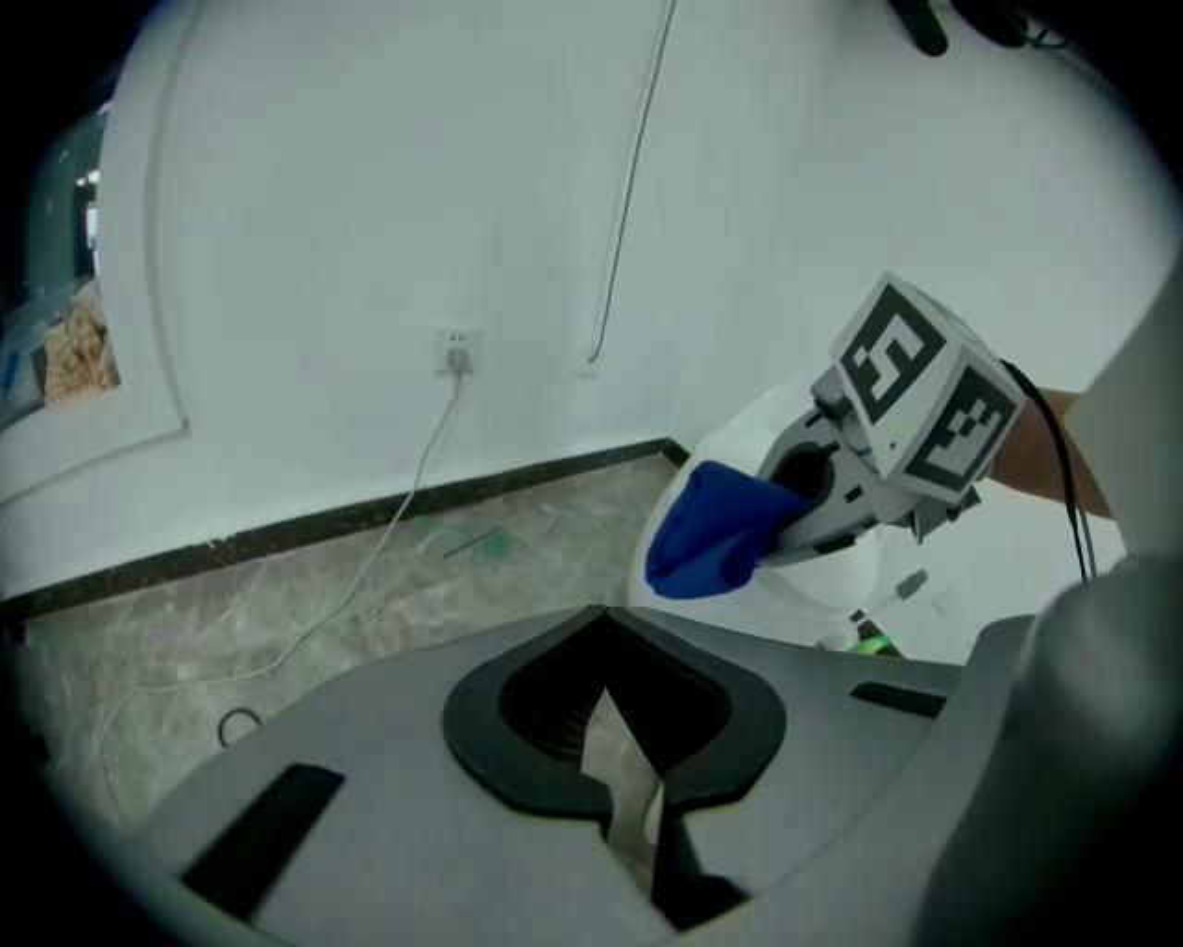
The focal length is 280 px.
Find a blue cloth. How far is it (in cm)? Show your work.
Location: (708, 544)
Opposite edges: (669, 510), (757, 561)
Apparent size = √((757 - 669)² + (561 - 510)²) = 102 px
Physical size ≈ 7.1 cm
Distance from the camera = focal length · physical size / apparent size = 280 · 7.1 / 102 = 19.5 cm
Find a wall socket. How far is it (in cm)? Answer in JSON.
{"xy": [450, 341], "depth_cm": 45.5}
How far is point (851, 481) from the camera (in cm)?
13.1
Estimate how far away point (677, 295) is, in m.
0.737
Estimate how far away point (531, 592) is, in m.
0.584
